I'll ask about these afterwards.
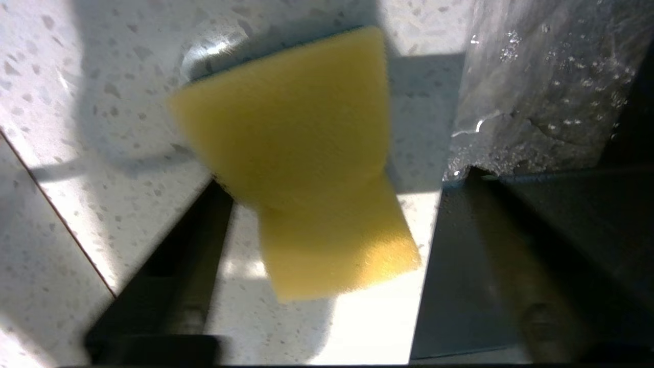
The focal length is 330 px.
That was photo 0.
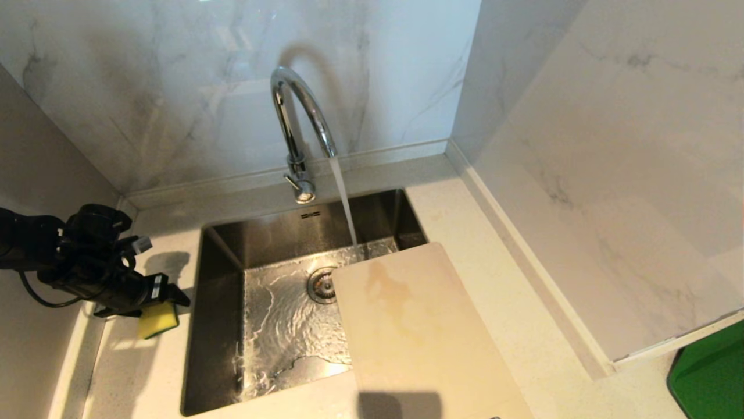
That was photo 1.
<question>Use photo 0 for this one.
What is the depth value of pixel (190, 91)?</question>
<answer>~9.0cm</answer>
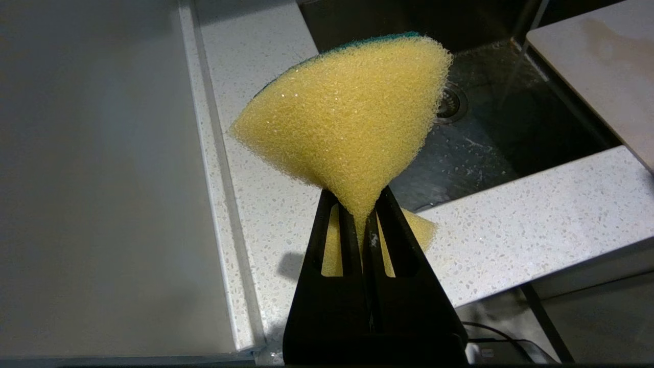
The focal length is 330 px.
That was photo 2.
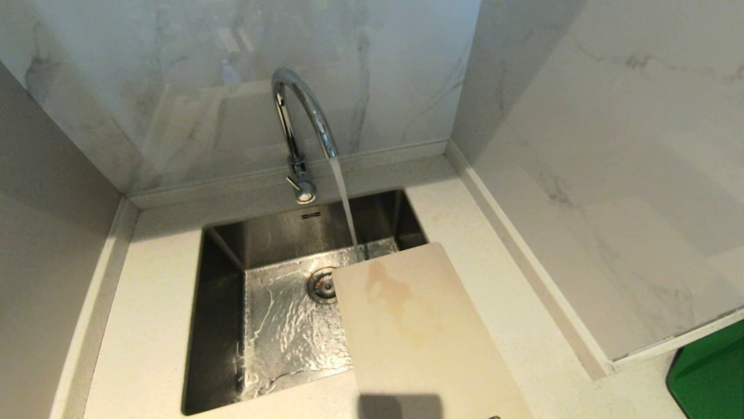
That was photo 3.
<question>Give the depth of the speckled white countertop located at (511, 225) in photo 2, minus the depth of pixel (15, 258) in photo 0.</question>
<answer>23.0cm</answer>
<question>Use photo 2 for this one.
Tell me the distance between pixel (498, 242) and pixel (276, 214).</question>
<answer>~22.8cm</answer>
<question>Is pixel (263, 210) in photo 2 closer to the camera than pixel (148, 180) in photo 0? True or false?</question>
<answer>false</answer>
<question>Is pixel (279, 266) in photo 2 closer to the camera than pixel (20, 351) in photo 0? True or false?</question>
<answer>false</answer>
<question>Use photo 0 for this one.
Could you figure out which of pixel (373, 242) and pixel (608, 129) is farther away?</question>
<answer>pixel (608, 129)</answer>
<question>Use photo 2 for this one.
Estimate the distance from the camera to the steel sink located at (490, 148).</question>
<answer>~63.4cm</answer>
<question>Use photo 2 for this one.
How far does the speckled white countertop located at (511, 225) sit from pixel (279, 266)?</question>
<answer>~23.8cm</answer>
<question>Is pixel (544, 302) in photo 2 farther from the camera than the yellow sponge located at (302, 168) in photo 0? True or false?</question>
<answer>true</answer>
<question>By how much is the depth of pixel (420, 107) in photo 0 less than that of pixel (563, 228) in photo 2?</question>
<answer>21.7cm</answer>
